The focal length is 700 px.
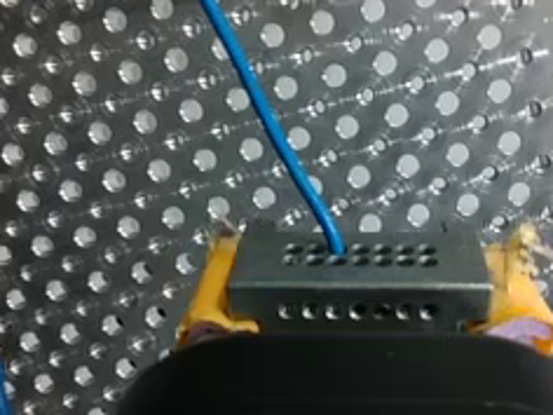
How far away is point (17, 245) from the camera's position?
12.53 inches

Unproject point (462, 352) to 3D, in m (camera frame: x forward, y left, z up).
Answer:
(0.083, -0.023, -0.018)

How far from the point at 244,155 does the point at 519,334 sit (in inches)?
7.37

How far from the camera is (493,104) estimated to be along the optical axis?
0.855ft

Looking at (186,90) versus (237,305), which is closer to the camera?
(237,305)

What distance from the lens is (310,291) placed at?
11.5 centimetres

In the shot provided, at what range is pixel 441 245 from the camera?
12.2 centimetres

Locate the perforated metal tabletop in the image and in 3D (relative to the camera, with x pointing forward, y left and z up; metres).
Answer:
(38, 167), at (0.310, 0.099, 0.017)

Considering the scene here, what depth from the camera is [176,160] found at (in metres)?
0.294

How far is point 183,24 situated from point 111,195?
7.7 cm

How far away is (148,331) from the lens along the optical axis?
0.312 metres

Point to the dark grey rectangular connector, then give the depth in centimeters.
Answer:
(359,273), 11.7 centimeters

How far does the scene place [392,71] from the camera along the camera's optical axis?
267 millimetres

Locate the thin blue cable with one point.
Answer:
(258, 104)

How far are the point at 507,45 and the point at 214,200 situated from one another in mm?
131

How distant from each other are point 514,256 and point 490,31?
6.06 inches

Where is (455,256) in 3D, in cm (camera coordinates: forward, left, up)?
(11.8, -3.1, -0.8)

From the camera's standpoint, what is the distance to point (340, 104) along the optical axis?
0.274 meters

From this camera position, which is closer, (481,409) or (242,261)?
(481,409)
